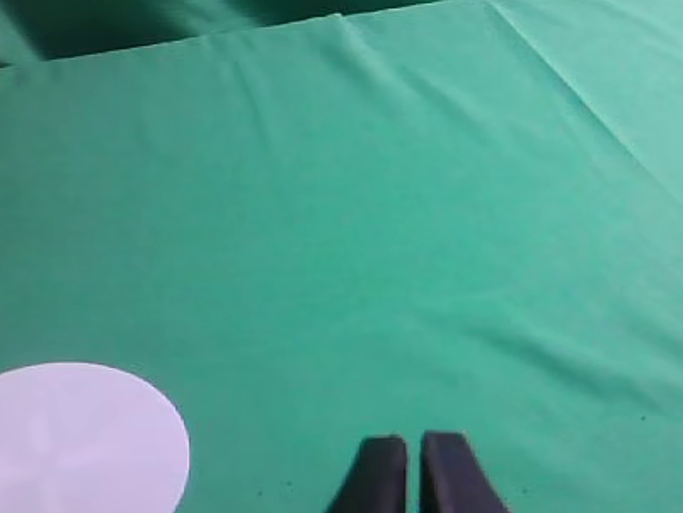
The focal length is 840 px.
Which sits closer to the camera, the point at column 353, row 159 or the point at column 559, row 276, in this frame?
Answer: the point at column 559, row 276
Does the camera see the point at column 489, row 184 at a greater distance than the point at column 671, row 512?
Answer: yes
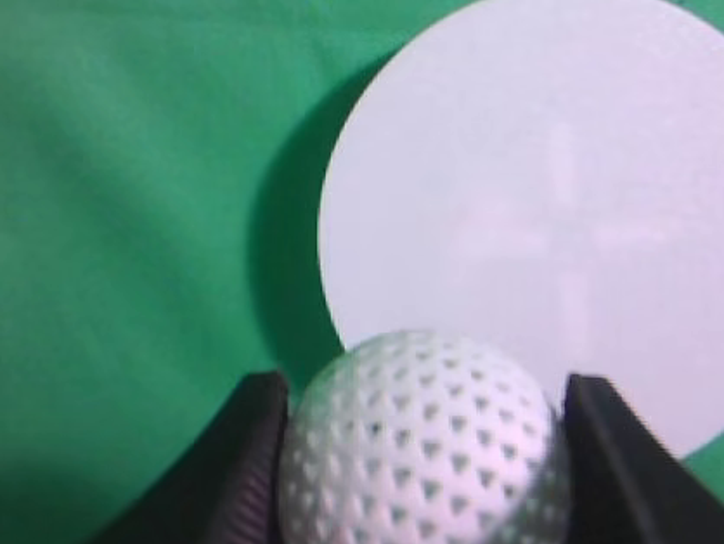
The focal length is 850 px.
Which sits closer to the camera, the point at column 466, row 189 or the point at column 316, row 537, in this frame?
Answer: the point at column 316, row 537
